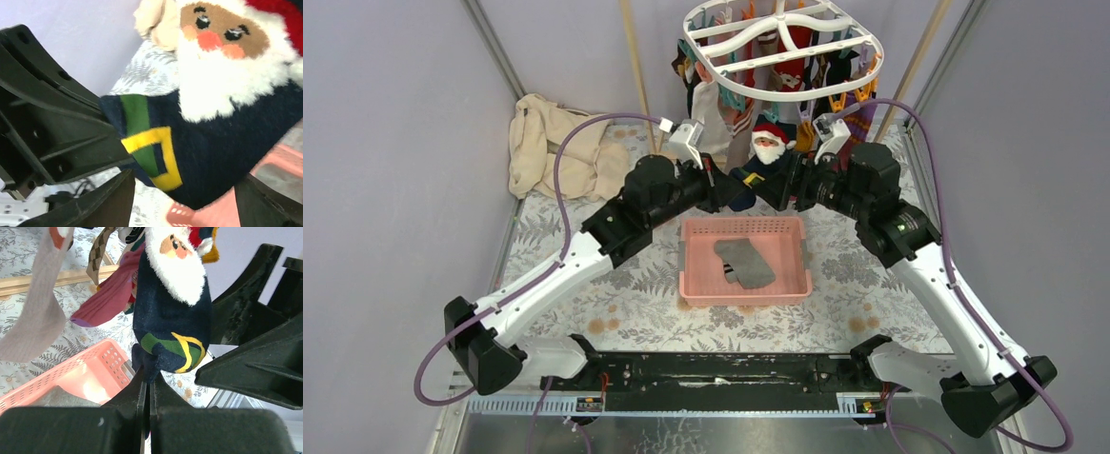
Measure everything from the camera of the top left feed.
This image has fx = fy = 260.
Q1. what's the side-to-side gap from the fingers to the Santa sock @ x=228, y=134
In inches, please.
A1. 0.8 inches to the right

